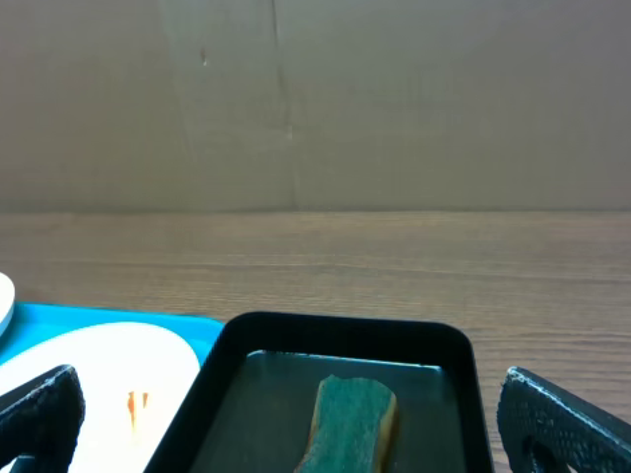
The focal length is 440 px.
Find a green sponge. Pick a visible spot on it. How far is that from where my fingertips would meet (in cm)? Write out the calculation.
Where the fingertips would meet: pixel (287, 389), depth ≈ 9.5 cm
Green sponge: pixel (355, 401), depth ≈ 28.1 cm
Forward = object depth - fingertip depth = 28.1 - 9.5 = 18.6 cm
Right of the fingertips ≈ 4.4 cm
Down from the fingertips ≈ 7.6 cm
Distance = √(forward² + right² + down²) = √(18.6² + 4.4² + 7.6²) = 20.6 cm
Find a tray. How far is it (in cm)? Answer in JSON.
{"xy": [43, 320], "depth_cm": 44.8}
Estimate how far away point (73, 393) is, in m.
0.092
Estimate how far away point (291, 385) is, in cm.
33.7
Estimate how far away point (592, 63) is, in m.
0.484
